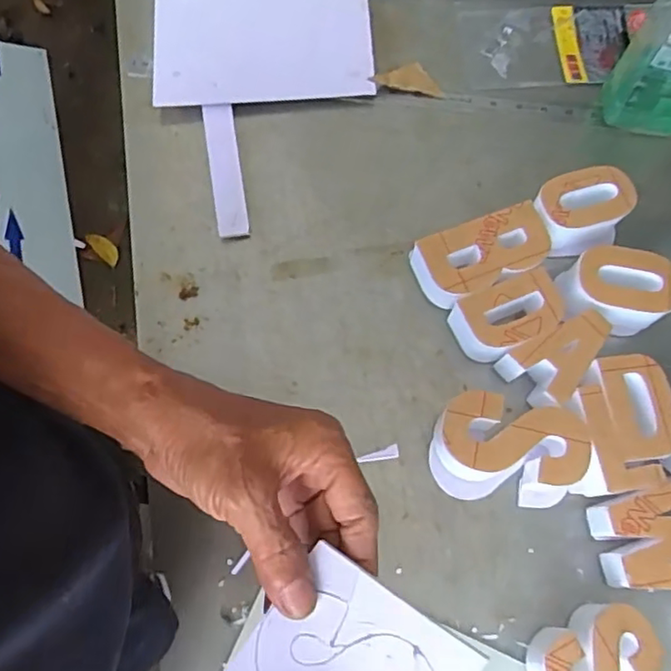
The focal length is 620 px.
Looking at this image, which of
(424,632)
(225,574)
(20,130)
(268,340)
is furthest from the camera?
(20,130)

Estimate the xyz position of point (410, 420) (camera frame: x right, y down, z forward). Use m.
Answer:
(0.064, 0.072, 0.521)

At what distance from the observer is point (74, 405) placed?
1.017 ft

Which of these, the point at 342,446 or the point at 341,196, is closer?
the point at 342,446

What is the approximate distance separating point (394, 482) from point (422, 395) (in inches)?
3.07

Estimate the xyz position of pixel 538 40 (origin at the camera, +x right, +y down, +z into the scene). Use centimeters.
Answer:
(21.3, -31.1, 64.8)

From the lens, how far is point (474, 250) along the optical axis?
1.720 ft

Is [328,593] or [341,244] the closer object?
[328,593]

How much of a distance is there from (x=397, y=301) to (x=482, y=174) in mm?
162

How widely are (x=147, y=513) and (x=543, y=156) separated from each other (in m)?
0.492

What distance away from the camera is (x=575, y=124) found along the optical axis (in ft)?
2.051

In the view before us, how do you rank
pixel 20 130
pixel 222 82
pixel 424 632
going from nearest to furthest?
pixel 424 632, pixel 222 82, pixel 20 130

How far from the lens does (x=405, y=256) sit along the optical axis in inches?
22.24

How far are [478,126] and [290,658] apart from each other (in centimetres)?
51.6

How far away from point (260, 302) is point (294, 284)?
0.034m

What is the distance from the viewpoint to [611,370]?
1.630ft

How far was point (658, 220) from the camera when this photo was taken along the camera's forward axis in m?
0.604

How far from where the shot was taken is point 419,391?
20.81 inches

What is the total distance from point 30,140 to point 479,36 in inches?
49.47

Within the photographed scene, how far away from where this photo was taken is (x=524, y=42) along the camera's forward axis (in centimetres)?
64.3

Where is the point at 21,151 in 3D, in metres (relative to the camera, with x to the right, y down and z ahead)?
(-0.765, -0.449, 1.499)

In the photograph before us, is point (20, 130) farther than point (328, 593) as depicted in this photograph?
Yes

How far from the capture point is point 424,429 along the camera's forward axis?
0.518m
